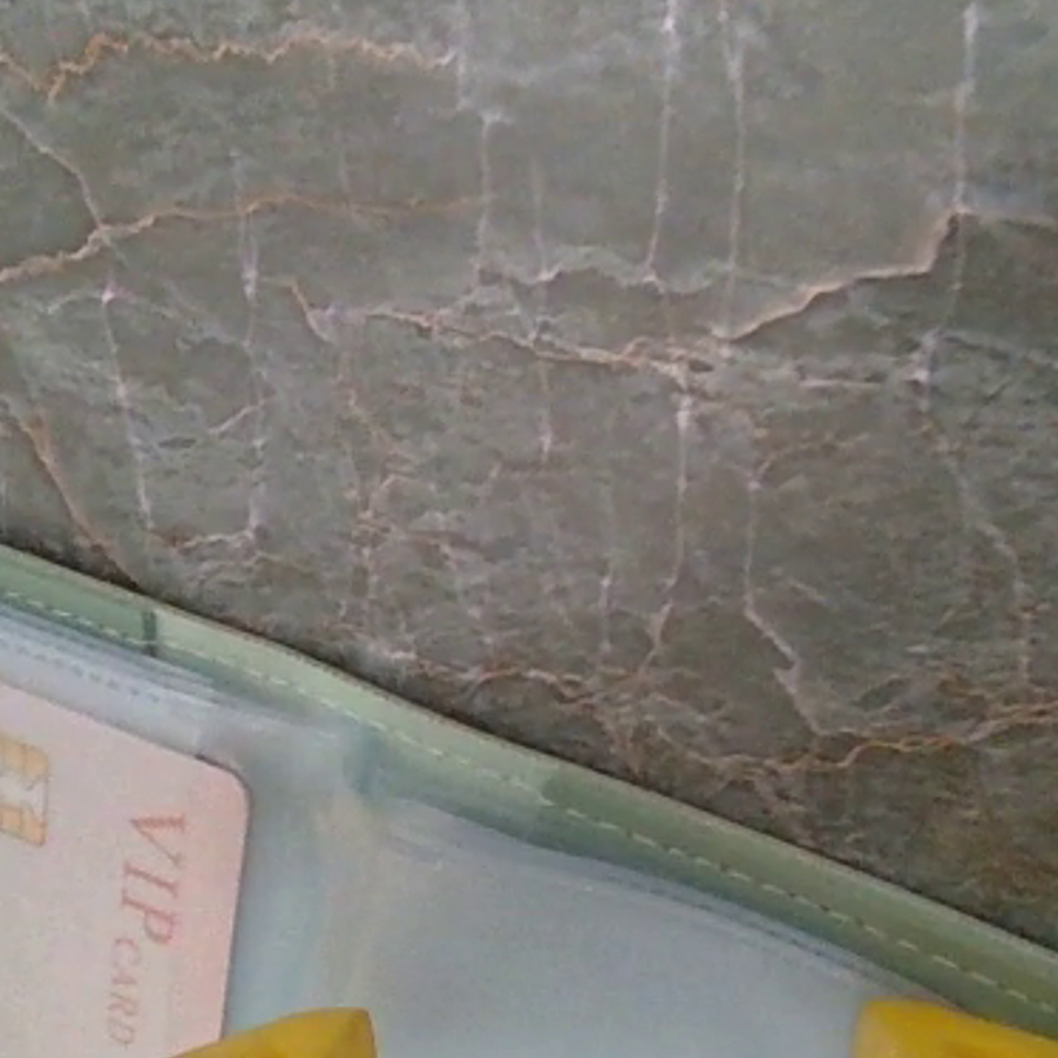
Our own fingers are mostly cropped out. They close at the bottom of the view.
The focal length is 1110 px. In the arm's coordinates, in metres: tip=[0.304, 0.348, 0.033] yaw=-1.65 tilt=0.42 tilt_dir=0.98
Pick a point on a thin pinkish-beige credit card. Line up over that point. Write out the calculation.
Thin pinkish-beige credit card: pixel (15, 869)
Where the gripper would land: (651, 984)
Offset right in the image: about -0.067 m
Offset up in the image: about 0.005 m
Image right, in the arm's axes = (cos(yaw), sin(yaw)) = (cos(-1.65), sin(-1.65)) = (-0.079, -0.997)
Image up, in the arm's axes = (-sin(yaw), cos(yaw)) = (0.997, -0.079)
Move = offset right * image right + offset up * image up = -0.067 * (-0.079, -0.997) + 0.005 * (0.997, -0.079) = (0.010, 0.066) m
Target = tip + move = (0.304, 0.348) + (0.010, 0.066) = (0.314, 0.414) m
Length of the move = sqrt(0.010^2 + 0.066^2) = 0.067 m
Lined up before moving (within 0.02 m)? 0.067 >= 0.02, so no
